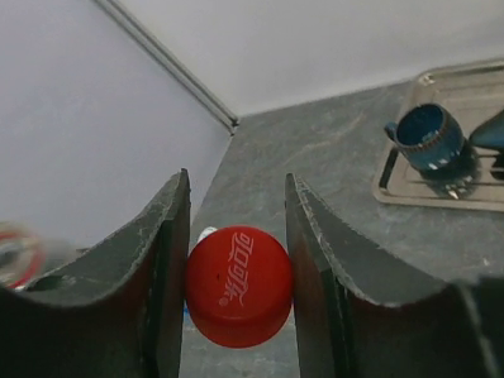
Input: Is the rectangular metal tray @ (x=471, y=91) nearer to the camera than the red cap @ (x=238, y=268), or the other way round?
A) the red cap
B) the rectangular metal tray
Output: A)
Input: Give your best guess for how wide the dark blue glazed cup @ (x=427, y=135) is.
A) 142 millimeters
B) 81 millimeters
C) 47 millimeters
Output: B)
